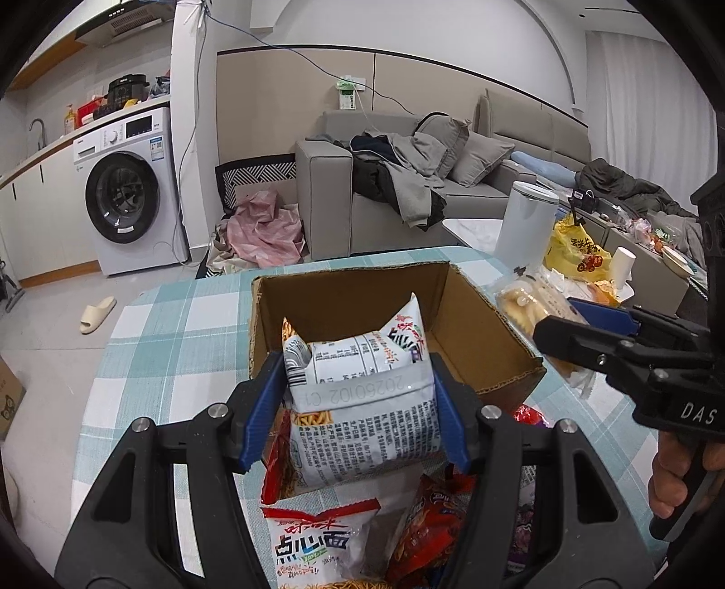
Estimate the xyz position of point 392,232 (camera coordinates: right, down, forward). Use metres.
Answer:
(0.191, -0.257, 1.381)

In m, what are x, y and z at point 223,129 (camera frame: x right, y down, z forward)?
(-0.929, -1.090, 1.591)

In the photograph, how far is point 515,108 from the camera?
2019 millimetres

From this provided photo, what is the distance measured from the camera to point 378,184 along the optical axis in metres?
1.240

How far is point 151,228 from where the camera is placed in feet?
3.968

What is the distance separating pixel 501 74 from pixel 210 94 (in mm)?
2542

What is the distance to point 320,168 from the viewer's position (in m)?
1.126

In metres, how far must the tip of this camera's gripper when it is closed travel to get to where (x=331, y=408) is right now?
0.042

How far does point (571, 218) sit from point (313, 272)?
0.993m

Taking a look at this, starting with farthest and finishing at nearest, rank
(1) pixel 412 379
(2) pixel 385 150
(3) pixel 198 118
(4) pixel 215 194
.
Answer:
(4) pixel 215 194, (2) pixel 385 150, (3) pixel 198 118, (1) pixel 412 379

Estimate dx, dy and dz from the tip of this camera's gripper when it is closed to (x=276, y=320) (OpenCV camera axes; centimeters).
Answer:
(-7.7, 0.2, 13.7)

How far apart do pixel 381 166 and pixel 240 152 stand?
1.120 m

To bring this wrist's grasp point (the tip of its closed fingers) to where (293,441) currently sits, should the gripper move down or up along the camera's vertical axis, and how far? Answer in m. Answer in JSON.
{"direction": "down", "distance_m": 0.023}

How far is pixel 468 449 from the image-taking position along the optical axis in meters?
0.062

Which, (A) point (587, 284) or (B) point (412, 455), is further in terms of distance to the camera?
(A) point (587, 284)

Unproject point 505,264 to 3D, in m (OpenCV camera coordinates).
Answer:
(0.443, -0.057, 0.731)

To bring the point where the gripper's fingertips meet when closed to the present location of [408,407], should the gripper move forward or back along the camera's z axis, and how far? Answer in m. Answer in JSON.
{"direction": "back", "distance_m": 0.038}

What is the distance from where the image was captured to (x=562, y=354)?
10.1 cm

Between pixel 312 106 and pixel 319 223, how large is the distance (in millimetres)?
1069

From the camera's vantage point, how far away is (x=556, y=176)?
5.827 feet

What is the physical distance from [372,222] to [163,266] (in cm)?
125.2

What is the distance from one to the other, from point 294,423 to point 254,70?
2.132 metres

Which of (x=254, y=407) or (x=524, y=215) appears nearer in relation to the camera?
(x=254, y=407)

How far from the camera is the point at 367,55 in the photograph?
1564mm

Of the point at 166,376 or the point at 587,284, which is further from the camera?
the point at 587,284

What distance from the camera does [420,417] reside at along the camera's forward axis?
92 mm

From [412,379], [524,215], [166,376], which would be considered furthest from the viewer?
[524,215]
